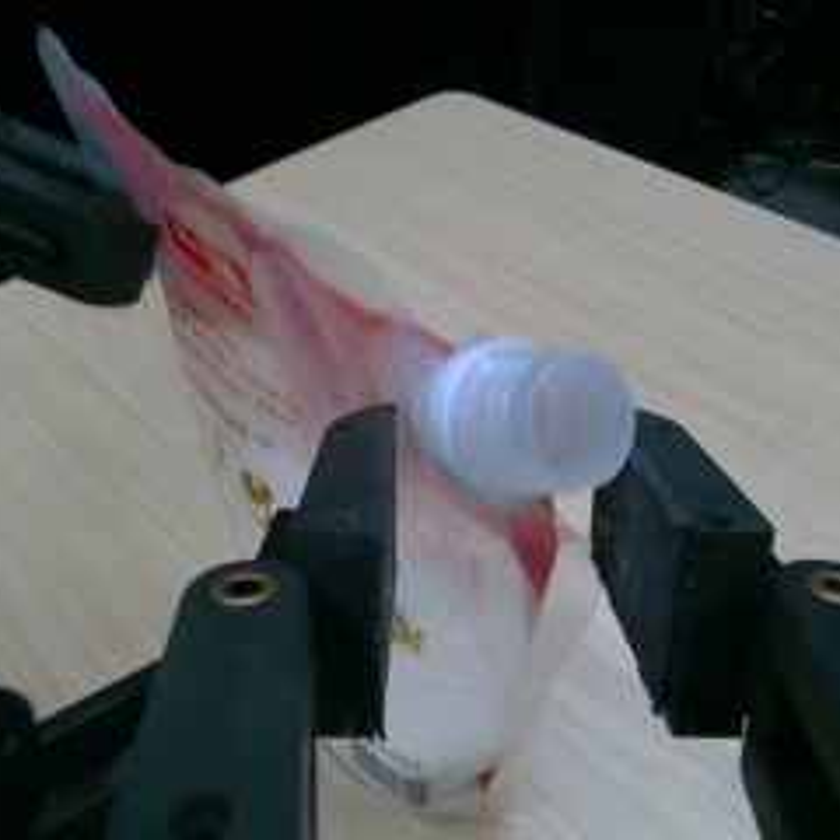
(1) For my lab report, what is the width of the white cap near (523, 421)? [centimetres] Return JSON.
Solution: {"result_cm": 1.6}
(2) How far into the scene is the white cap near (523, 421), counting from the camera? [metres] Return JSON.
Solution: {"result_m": 0.074}
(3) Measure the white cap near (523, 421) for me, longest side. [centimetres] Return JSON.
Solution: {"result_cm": 2.3}
